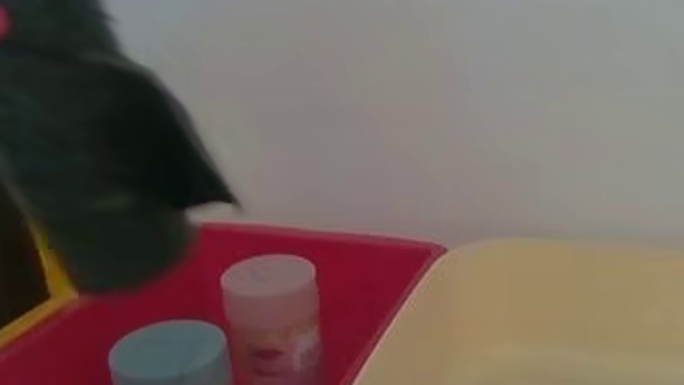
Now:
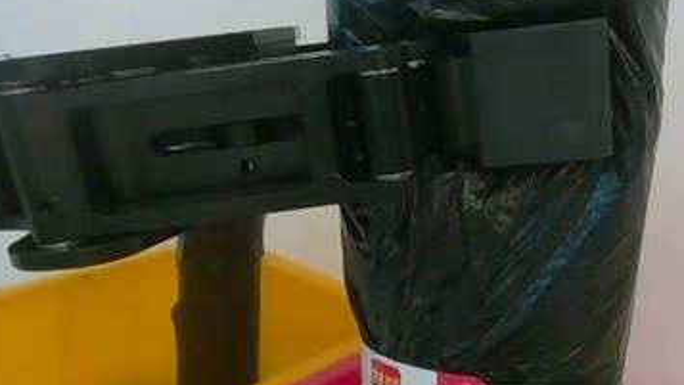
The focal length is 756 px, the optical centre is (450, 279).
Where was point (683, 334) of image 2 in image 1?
[403, 179]
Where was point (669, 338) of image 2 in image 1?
[394, 185]
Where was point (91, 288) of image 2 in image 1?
out of view
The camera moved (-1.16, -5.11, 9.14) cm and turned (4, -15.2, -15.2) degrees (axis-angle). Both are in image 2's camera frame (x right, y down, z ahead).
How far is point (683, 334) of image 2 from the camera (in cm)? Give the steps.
Same point in image 1: (403, 179)
Lens distortion: small
Without the rotation = (403, 179) rotated by (-4, 15.2, 15.2) degrees = (625, 248)
Shift in y = 248 - 334 = -86 px
Pixels from centre = 248 - 279 = -31 px
Depth = (focal length × move down - pixels from centre × move ahead) / shift = (756 × (-5.11) - (-31) × 9.14) / (-86) = (-3863.16 - (-283.34)) / (-86) = -3579.82 / (-86) = 41.6 cm
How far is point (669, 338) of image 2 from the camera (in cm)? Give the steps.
Same point in image 1: (394, 185)
Lens distortion: small
Without the rotation = (394, 185) rotated by (-4, 15.2, 15.2) degrees = (614, 252)
Shift in y = 252 - 338 = -86 px
Pixels from centre = 252 - 279 = -27 px
Depth = (focal length × move down - pixels from centre × move ahead) / shift = (756 × (-5.11) - (-27) × 9.14) / (-86) = (-3863.16 - (-246.78)) / (-86) = -3616.38 / (-86) = 42.1 cm
